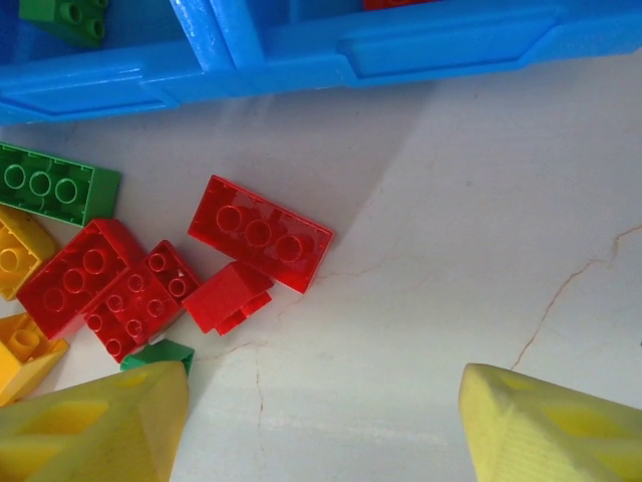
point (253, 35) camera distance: 13.5 cm.
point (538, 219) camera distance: 18.3 cm.
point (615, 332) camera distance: 18.0 cm.
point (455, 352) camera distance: 19.2 cm.
